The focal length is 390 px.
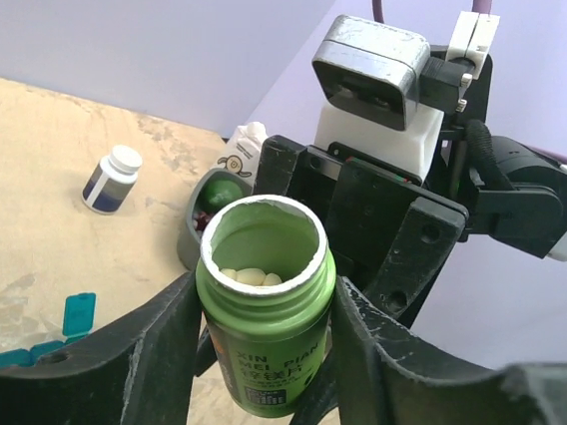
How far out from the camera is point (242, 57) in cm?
83.6

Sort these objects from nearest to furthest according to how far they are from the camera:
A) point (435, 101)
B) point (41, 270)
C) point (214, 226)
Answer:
point (214, 226), point (435, 101), point (41, 270)

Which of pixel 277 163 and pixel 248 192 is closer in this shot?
pixel 277 163

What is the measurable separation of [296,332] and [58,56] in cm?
67.8

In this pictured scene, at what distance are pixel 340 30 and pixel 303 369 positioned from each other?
0.436ft

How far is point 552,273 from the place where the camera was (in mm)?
629

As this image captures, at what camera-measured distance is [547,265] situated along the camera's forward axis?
633 mm

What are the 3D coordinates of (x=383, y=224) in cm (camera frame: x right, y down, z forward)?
(4.8, 0.6, 18.5)

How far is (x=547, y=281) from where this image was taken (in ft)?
2.076

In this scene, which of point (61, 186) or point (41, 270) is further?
point (61, 186)

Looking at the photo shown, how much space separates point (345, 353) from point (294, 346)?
5.1 cm

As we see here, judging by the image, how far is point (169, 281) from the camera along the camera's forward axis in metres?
0.516

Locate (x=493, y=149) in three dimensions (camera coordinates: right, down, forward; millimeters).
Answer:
(143, -43, 262)

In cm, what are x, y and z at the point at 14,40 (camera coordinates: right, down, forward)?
(-38.9, -24.9, 56.7)

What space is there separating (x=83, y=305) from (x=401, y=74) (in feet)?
1.129

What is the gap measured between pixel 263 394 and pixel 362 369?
94 mm

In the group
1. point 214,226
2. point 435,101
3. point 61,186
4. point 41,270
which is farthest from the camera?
point 61,186

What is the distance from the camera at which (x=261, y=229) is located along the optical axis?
0.470 feet

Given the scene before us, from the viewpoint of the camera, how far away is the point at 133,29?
65.7cm

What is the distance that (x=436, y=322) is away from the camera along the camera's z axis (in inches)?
28.75

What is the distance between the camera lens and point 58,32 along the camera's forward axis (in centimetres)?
59.3

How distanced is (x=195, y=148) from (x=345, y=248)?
69.4 cm

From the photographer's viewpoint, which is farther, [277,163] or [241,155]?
[241,155]
